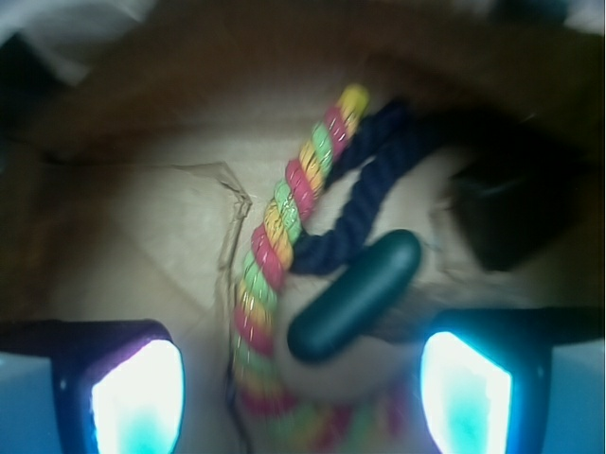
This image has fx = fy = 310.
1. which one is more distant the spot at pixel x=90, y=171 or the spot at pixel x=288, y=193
The spot at pixel x=90, y=171
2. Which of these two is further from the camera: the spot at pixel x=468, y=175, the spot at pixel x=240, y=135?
The spot at pixel x=240, y=135
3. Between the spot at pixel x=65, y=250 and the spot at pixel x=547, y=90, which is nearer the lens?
The spot at pixel x=547, y=90
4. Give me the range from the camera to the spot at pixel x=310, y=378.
Roughly 0.142 meters
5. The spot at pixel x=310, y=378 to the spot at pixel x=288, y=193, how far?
Roughly 0.085 meters
